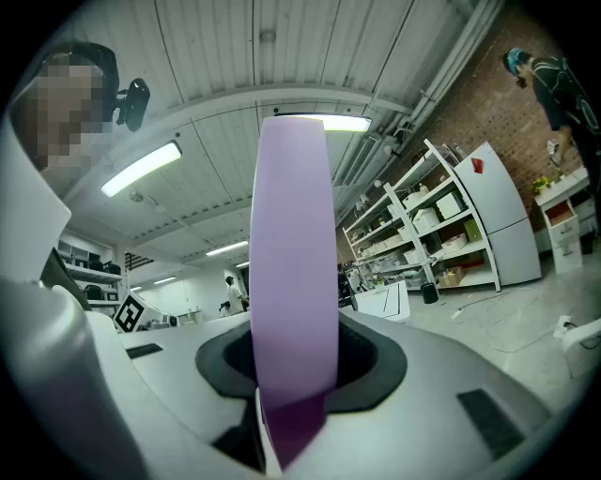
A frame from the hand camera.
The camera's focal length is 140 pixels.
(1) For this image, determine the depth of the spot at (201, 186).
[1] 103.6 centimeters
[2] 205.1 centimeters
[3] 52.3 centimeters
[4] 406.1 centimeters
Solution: [2] 205.1 centimeters
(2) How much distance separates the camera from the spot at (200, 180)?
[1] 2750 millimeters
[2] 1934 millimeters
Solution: [2] 1934 millimeters
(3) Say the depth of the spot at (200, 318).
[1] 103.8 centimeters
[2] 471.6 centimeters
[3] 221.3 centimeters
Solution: [2] 471.6 centimeters
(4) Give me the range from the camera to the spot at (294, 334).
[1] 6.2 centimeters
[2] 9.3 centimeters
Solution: [1] 6.2 centimeters
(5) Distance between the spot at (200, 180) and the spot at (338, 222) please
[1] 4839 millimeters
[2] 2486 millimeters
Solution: [1] 4839 millimeters
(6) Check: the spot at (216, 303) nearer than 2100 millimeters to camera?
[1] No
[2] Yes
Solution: [1] No
